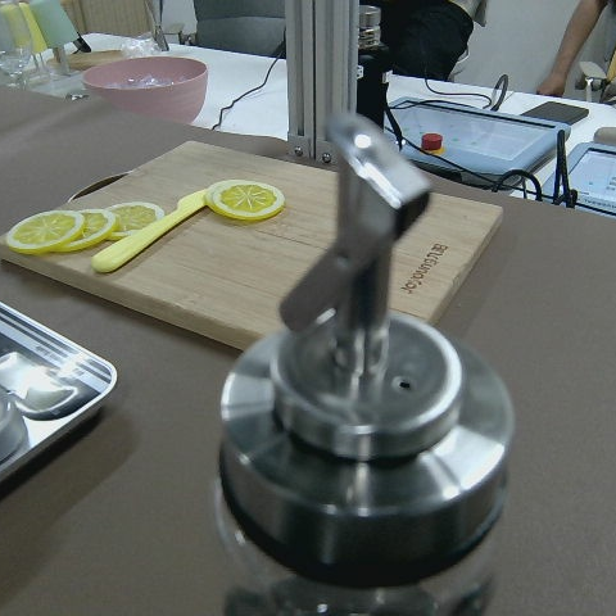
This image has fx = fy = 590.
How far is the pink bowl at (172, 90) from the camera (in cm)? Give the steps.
Real span ≈ 19.4 cm
Opposite edges: (83, 73), (205, 93)
Apparent span = √((205 - 83)² + (93 - 73)²) = 124 px
Distance = focal length × real span / apparent span = 590 × 19.4 / 124 = 92.3 cm
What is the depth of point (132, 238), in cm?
43.5
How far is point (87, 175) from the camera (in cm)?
58.7
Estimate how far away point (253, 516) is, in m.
0.097
